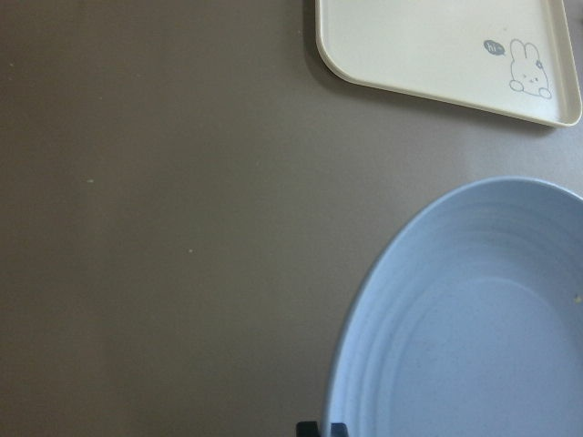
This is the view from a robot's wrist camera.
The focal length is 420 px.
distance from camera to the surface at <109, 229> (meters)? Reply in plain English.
The depth is 0.257 meters.
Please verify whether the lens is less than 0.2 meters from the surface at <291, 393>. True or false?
false
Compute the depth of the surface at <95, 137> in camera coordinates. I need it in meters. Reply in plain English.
Roughly 0.265 meters from the viewpoint.
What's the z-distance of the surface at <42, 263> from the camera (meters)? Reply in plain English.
It's about 0.240 meters away.
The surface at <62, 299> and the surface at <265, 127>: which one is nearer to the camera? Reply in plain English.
The surface at <62, 299> sits closer.
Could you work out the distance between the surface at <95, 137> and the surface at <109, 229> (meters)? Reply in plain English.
0.059 meters or so.
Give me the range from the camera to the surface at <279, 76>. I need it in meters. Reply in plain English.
0.325 meters or so.
